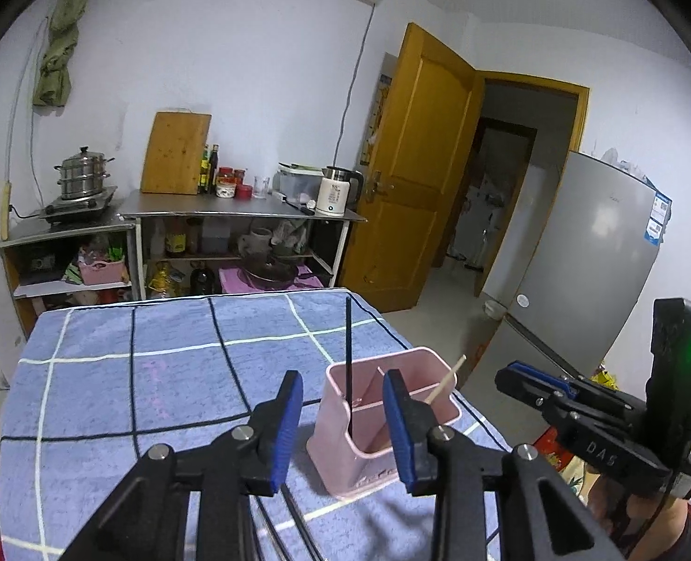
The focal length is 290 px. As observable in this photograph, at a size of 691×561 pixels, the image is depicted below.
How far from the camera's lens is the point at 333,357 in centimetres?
49.6

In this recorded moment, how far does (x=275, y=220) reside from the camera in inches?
63.15

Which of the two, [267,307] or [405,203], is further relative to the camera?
[405,203]

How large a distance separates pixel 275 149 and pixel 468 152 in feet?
4.350

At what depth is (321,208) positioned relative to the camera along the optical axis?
1.391m

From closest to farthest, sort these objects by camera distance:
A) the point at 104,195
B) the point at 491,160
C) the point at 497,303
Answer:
1. the point at 104,195
2. the point at 497,303
3. the point at 491,160

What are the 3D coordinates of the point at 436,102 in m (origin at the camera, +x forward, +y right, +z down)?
(1.453, 0.552, -1.099)

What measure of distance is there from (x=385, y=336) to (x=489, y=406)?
96.8 cm

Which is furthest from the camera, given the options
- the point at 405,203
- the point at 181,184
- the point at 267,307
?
the point at 405,203

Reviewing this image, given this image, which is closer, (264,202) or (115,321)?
(115,321)

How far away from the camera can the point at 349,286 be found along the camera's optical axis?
1.817 m

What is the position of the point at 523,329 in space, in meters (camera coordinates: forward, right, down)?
(1.041, 0.755, 0.194)

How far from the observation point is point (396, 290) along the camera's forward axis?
209.1 centimetres

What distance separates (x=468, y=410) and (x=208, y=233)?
143.7 centimetres

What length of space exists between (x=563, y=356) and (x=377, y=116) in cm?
162.4

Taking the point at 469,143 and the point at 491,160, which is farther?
the point at 491,160

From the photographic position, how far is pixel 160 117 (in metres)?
1.069

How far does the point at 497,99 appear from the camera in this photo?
2.470 m

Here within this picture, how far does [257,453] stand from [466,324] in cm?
250.5

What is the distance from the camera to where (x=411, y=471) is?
0.203ft

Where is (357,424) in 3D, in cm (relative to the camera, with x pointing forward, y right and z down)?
(26.7, 1.3, 14.6)

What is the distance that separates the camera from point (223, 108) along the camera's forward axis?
124.6 centimetres

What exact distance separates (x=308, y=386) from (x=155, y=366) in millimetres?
248
